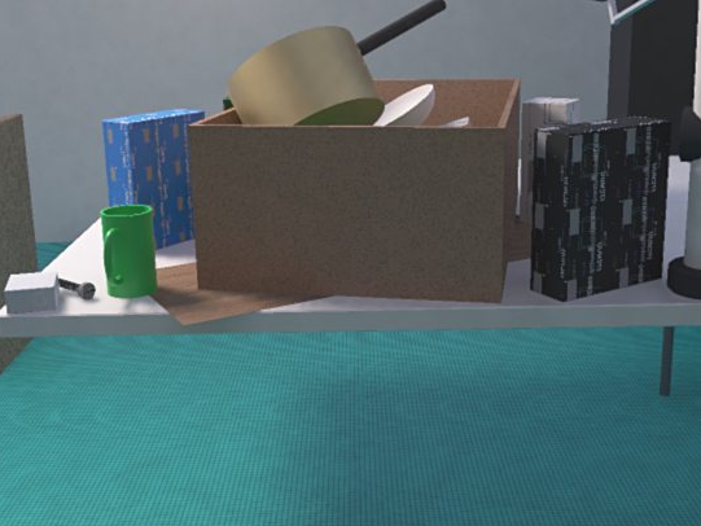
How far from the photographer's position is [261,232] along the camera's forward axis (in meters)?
1.223

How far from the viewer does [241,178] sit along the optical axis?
1.208m

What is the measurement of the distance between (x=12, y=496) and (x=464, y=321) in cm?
137.1

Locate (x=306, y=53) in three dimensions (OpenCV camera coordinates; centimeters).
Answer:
(-5.9, -28.2, 126.4)

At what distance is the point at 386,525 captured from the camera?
6.510 feet

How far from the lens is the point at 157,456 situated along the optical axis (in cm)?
228.6

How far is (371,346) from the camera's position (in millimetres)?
2948

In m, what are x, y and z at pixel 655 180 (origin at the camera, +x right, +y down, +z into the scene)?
(0.392, -0.106, 1.221)

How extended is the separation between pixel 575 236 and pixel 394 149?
0.248 metres

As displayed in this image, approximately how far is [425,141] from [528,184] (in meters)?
0.454

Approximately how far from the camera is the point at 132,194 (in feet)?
4.617

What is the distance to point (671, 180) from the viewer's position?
6.169 feet

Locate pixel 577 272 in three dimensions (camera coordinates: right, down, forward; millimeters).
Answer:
(282, 12, 1185)

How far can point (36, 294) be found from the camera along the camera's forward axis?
3.885 ft

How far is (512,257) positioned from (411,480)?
92.8 cm

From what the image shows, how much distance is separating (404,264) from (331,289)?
10.3 cm

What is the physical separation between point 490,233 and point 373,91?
11.13 inches

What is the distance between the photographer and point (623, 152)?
1180 millimetres
